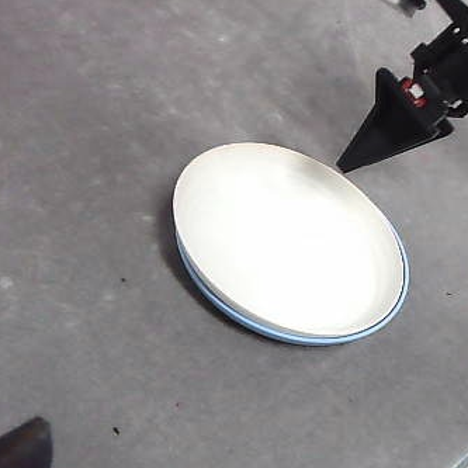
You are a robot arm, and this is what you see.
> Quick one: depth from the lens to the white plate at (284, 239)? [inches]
About 21.3 inches.
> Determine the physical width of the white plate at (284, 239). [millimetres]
About 202 millimetres.
